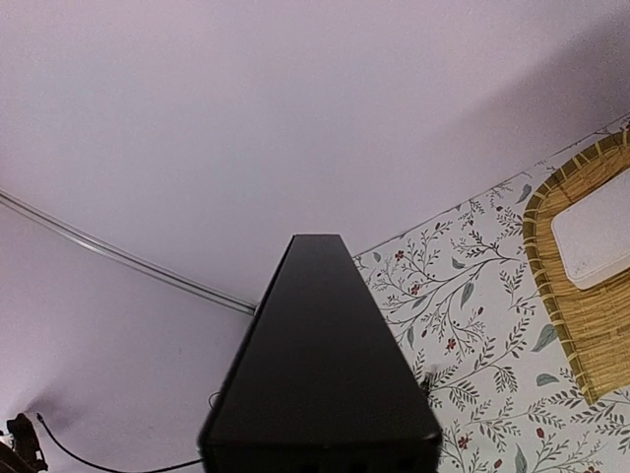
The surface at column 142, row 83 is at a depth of 337 mm.
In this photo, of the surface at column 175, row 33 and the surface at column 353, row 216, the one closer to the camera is the surface at column 175, row 33.
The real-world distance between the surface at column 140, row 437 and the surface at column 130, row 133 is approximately 794 mm.
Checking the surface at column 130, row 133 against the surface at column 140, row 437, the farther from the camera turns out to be the surface at column 140, row 437.
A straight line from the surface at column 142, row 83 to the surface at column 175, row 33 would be 93 mm long.
